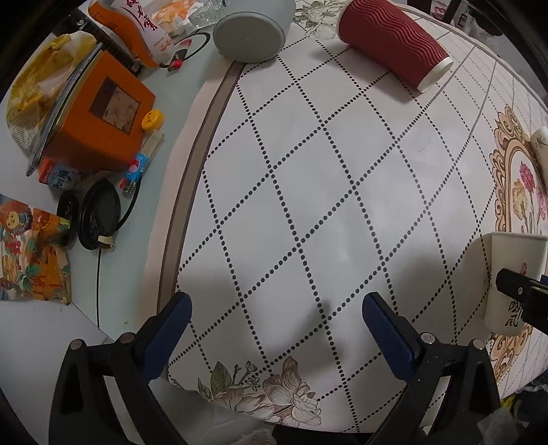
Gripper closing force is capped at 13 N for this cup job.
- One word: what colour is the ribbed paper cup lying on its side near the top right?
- Red
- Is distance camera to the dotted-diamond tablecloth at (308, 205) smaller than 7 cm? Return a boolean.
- false
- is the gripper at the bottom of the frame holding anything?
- No, its jaws are open and empty.
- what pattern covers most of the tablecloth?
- black dotted diamond grid
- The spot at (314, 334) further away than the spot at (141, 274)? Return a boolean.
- false
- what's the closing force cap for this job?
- 13 N
